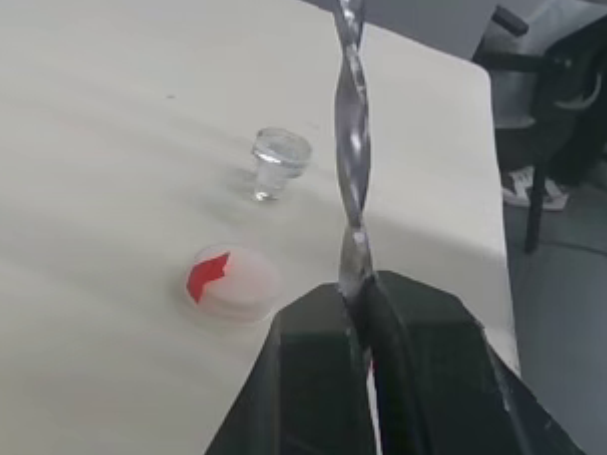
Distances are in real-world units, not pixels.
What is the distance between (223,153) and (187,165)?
27 millimetres

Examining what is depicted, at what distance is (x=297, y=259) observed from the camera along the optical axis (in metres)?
0.353

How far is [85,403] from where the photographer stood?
0.254 metres

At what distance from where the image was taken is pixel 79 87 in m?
0.423

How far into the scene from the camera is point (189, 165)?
1.289 ft

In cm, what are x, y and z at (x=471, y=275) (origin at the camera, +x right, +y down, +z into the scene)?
(8.2, 2.3, 38.6)

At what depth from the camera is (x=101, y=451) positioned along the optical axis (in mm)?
241

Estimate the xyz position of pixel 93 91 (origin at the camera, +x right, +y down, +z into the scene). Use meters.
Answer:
(-0.113, -0.074, 0.425)

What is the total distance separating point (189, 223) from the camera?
0.352 m

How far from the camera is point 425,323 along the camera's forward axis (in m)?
0.079

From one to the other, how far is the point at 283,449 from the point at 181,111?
1.269ft

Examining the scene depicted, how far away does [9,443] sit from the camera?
23.4cm

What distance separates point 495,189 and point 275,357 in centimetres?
42.0

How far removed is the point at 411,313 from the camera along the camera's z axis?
0.264 feet

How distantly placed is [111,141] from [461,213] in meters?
0.192

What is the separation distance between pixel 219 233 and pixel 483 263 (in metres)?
0.137

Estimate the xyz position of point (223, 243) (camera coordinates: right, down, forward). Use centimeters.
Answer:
(-3.3, 0.7, 33.3)
